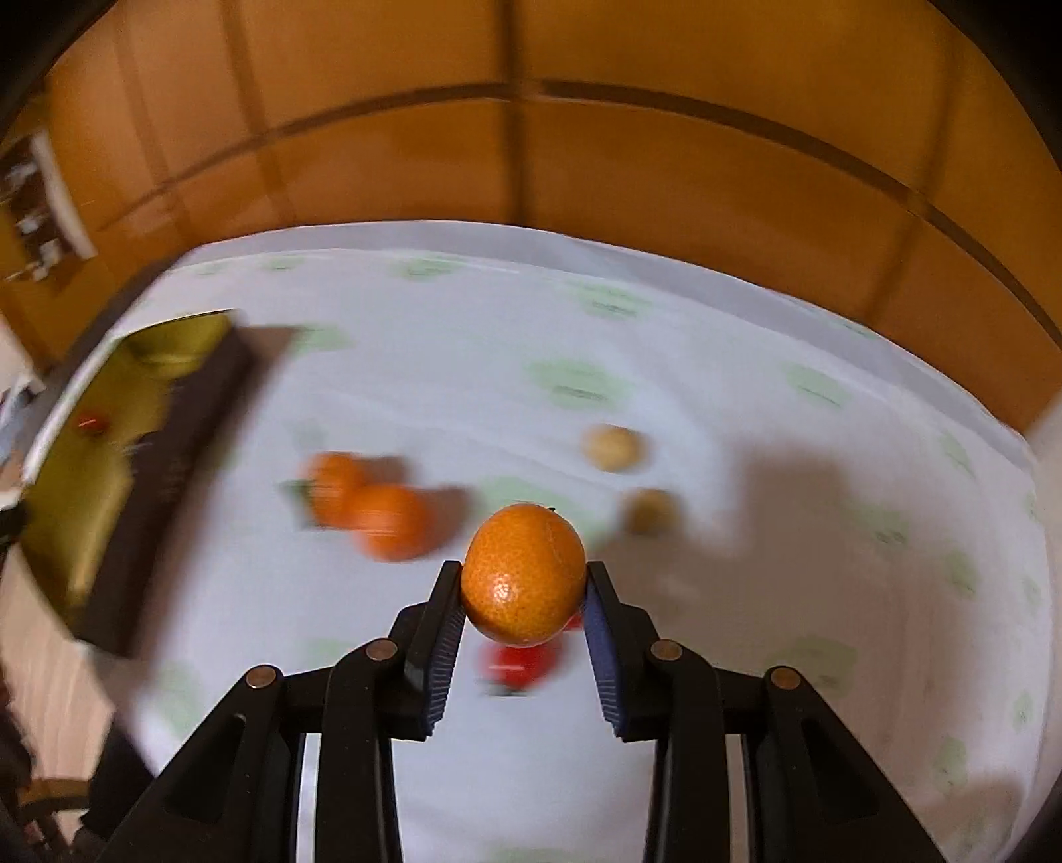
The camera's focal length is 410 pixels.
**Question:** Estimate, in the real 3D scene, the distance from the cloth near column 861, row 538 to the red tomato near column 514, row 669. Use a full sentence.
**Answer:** In the real scene, the cloth near column 861, row 538 and the red tomato near column 514, row 669 are separated by 8.7 inches, point to point.

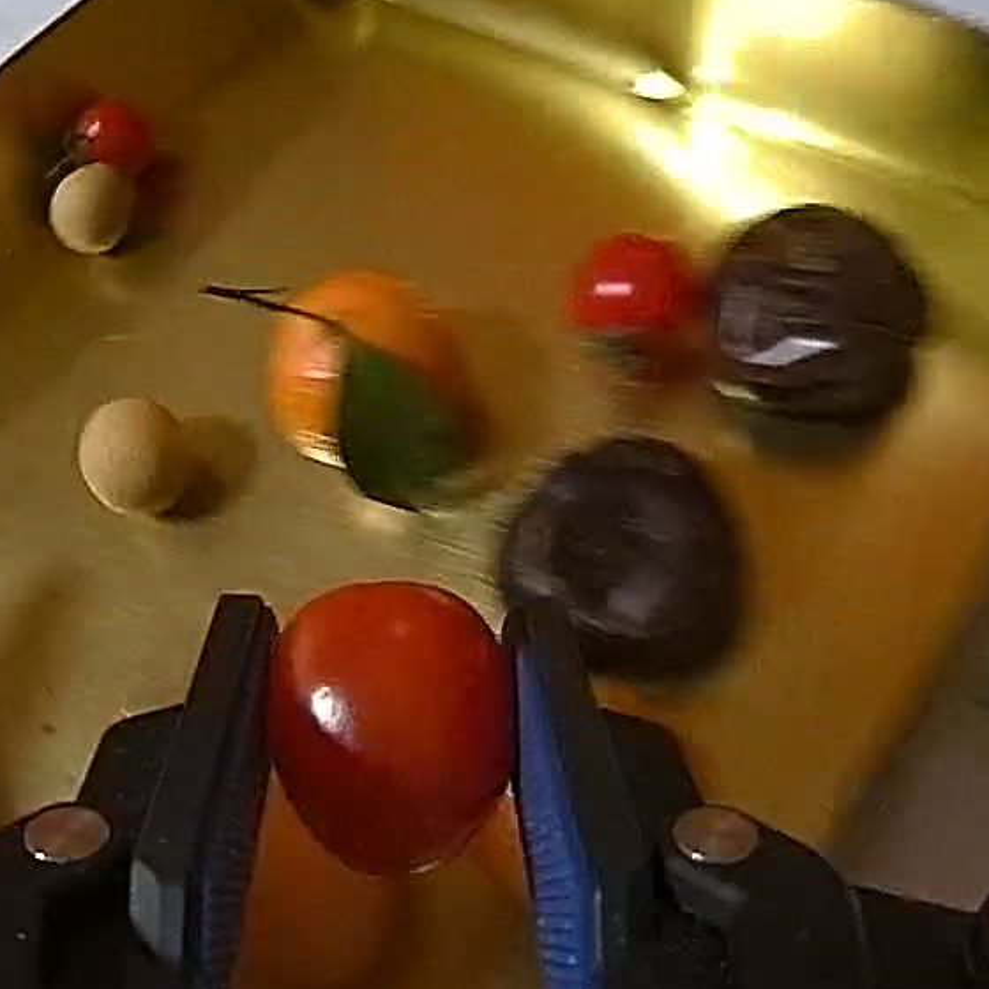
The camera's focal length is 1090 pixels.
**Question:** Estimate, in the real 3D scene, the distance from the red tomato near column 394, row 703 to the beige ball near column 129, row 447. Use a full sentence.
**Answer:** In the real scene, the red tomato near column 394, row 703 and the beige ball near column 129, row 447 are separated by 5.7 inches, point to point.

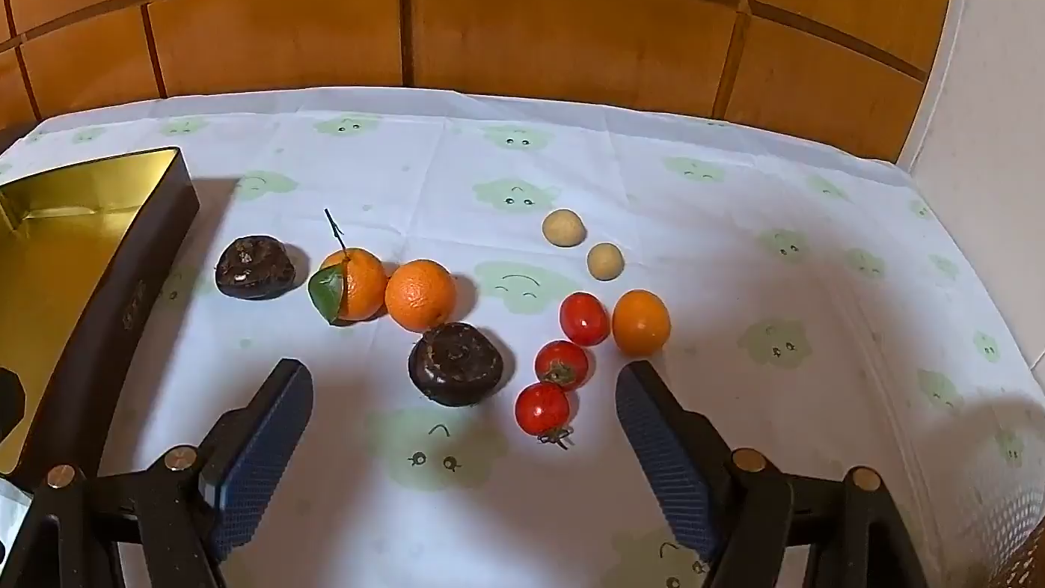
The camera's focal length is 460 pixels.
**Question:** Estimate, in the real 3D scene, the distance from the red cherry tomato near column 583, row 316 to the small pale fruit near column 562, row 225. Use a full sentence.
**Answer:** In the real scene, the red cherry tomato near column 583, row 316 and the small pale fruit near column 562, row 225 are separated by 3.3 inches, point to point.

